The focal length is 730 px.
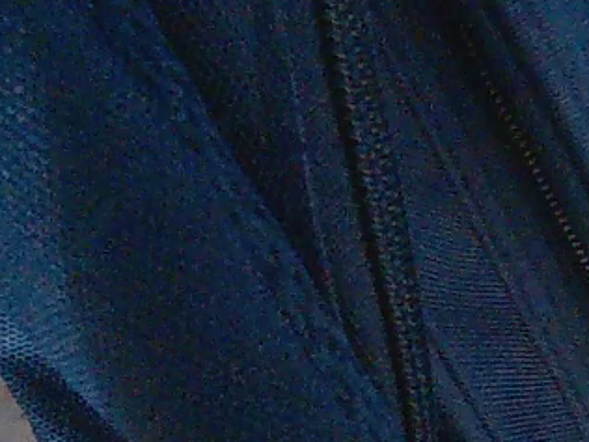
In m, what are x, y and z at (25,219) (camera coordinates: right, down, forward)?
(-0.027, 0.000, 0.076)

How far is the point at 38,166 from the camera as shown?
7.5 cm

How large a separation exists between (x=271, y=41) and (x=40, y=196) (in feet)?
0.110

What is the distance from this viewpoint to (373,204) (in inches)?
3.66

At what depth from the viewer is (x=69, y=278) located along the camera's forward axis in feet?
0.247

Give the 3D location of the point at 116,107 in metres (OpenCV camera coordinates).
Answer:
(-0.018, -0.011, 0.076)

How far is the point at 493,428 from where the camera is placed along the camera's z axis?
14.8 cm

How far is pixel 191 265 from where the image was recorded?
75 millimetres

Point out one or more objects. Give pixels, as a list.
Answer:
- zipper track [377,204]

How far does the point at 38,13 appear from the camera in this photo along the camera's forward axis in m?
0.076

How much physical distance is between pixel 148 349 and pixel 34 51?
3.1 cm

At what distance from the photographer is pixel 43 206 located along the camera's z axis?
7.5 centimetres

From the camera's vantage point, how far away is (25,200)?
0.076 metres
